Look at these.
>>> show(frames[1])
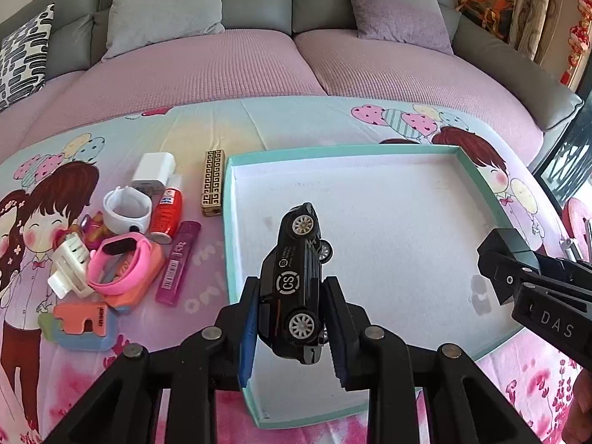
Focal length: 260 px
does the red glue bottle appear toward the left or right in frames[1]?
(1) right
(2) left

(2) left

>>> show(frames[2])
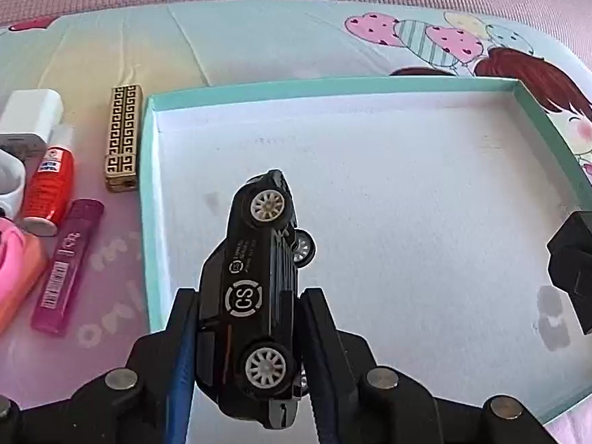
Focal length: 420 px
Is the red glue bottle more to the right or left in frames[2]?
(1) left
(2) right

(1) left

